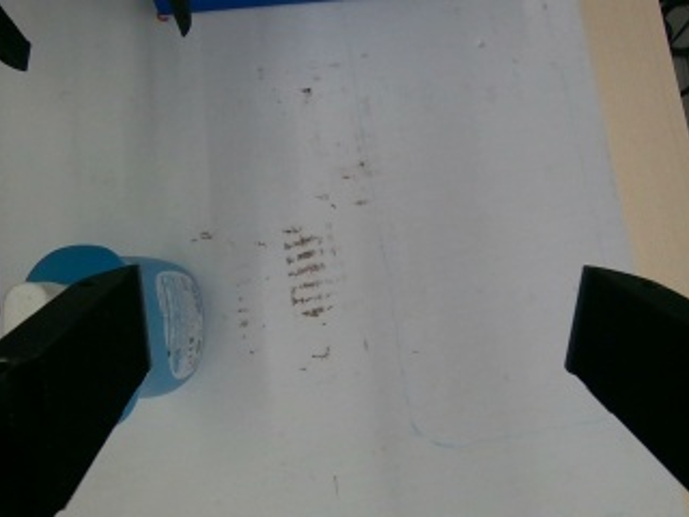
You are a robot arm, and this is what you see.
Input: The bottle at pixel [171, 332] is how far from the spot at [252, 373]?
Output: about 0.104 m
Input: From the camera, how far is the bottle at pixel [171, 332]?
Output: about 0.268 m
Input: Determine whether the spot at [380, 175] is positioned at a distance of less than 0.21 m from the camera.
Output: nope
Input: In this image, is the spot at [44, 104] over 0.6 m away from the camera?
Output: nope
